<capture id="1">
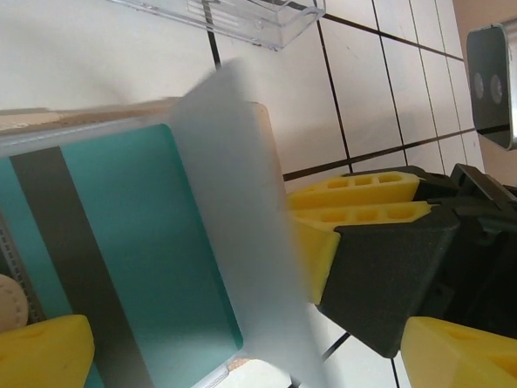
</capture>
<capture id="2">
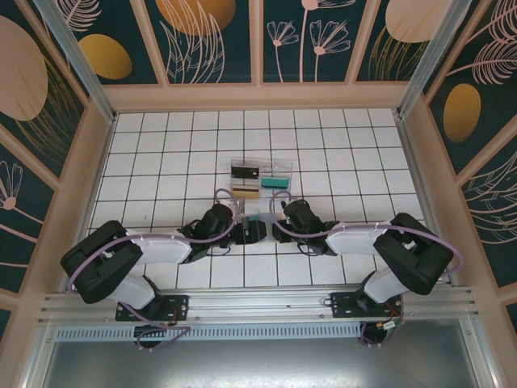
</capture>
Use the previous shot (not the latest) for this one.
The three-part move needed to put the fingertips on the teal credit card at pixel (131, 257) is 1.4 inches to the left, 0.4 inches up and 0.8 inches forward.
